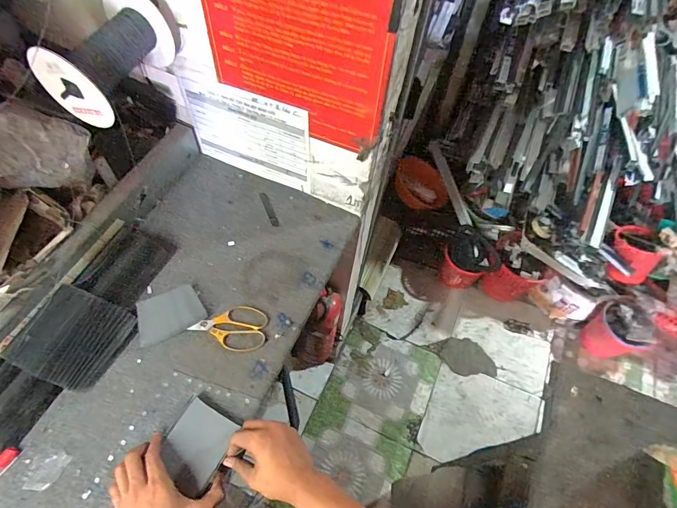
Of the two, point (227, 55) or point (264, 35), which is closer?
point (264, 35)

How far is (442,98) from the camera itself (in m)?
1.638

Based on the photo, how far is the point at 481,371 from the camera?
156.2 centimetres

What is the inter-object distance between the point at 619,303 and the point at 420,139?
1.001 meters

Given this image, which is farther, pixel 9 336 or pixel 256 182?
pixel 256 182

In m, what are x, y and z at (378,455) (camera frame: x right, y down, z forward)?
(0.143, 0.744, 1.384)

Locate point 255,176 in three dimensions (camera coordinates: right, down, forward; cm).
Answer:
(-19.3, -17.6, 87.7)

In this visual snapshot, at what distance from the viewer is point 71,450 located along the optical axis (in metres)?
0.548

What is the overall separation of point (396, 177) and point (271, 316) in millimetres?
1130

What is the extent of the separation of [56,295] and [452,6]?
59.47 inches

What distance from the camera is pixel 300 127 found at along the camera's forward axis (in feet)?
2.345

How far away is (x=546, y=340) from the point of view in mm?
1609

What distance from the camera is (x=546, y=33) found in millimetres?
1192

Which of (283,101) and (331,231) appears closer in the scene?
(283,101)

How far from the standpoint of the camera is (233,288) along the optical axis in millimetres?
712

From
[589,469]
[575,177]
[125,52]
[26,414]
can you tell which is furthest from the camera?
[575,177]

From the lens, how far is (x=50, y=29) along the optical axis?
0.689 m

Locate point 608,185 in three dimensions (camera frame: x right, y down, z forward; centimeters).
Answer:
(99.7, -24.7, 151.9)

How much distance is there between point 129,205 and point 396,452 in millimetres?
1227

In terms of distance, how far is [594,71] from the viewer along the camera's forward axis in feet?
3.710

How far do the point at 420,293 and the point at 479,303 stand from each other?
0.815 ft

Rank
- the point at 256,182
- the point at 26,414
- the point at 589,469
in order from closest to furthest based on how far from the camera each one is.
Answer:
the point at 589,469, the point at 26,414, the point at 256,182

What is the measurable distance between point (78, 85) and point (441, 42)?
1310mm
